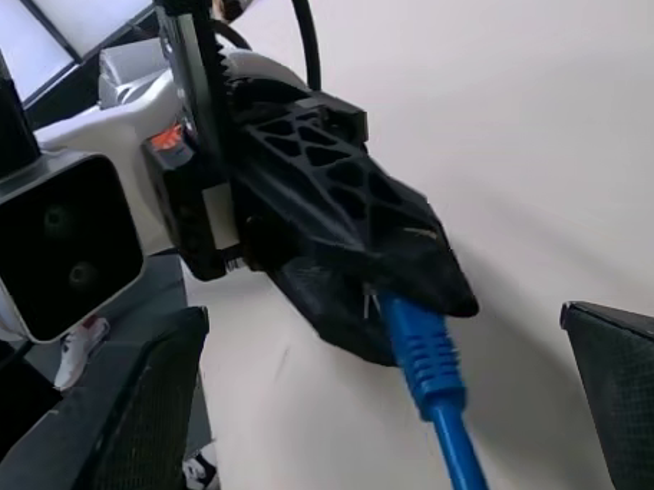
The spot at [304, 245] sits thirteen centimetres from the camera.
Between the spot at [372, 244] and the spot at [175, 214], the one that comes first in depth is the spot at [372, 244].
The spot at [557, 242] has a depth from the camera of twenty-two centimetres.
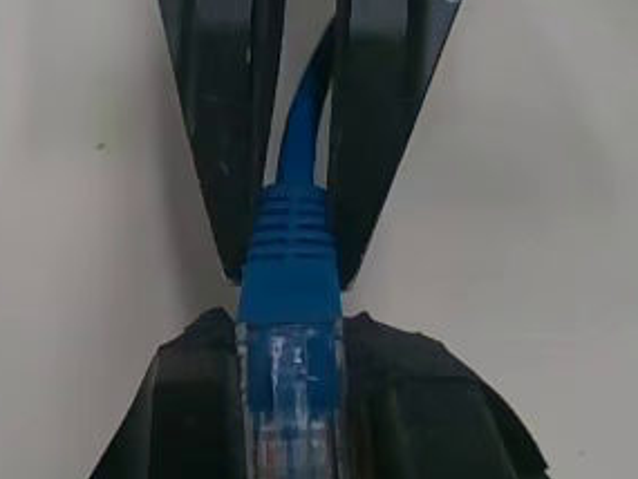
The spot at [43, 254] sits sixteen centimetres from the camera.
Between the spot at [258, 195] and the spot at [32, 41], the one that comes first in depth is the spot at [258, 195].
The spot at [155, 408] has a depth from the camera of eight centimetres.
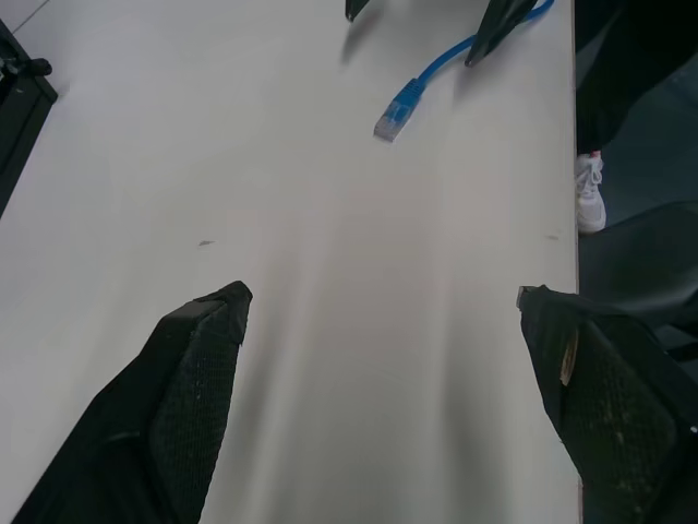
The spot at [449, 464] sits fifteen centimetres from the camera.
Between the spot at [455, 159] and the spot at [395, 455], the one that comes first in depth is the spot at [395, 455].
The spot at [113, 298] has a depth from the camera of nineteen centimetres.
